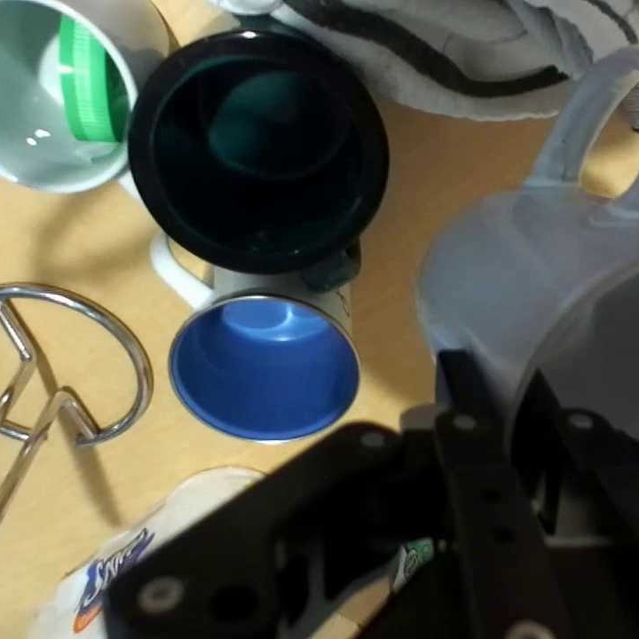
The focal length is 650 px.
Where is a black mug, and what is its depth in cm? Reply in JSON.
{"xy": [257, 151], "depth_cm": 32.4}
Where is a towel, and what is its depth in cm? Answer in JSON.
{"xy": [449, 40], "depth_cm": 27.7}
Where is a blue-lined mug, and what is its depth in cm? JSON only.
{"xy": [267, 372], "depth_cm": 39.1}
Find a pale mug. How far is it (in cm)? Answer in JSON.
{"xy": [5, 123], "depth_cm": 27.0}
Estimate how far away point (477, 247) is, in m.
0.181
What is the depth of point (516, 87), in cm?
29.1
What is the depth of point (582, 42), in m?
0.241
